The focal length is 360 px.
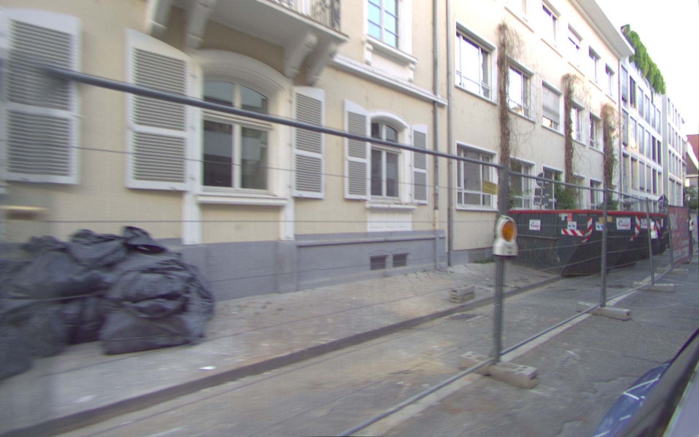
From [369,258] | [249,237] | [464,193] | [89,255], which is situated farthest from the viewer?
[464,193]

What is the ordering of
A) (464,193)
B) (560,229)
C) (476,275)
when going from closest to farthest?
(476,275)
(560,229)
(464,193)

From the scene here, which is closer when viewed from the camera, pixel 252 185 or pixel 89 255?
pixel 89 255

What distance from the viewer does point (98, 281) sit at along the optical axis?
14.6 ft

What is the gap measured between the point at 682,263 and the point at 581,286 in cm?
684

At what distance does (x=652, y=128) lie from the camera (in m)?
34.1

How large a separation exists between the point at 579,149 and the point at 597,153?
11.5 ft

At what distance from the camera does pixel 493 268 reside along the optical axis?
10.9 metres

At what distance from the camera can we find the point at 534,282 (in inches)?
352

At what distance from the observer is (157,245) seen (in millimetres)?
5634

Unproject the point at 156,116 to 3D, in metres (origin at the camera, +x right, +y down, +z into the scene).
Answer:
(-2.91, -1.45, 5.59)

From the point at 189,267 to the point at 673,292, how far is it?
9.51 metres

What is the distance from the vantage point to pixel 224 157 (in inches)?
389

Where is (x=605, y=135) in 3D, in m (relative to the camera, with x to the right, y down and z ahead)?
(16.73, -4.86, 23.18)

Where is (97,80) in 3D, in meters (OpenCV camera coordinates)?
(-0.92, -0.48, 1.34)

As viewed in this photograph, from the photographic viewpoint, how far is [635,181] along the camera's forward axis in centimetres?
2833

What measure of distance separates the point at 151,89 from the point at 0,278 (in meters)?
4.27

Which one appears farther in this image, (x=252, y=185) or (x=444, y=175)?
(x=444, y=175)

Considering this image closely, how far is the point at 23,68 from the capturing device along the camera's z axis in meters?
1.22

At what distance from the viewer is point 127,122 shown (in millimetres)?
5378

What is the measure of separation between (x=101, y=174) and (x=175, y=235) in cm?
134

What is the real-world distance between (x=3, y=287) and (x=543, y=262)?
12075 mm
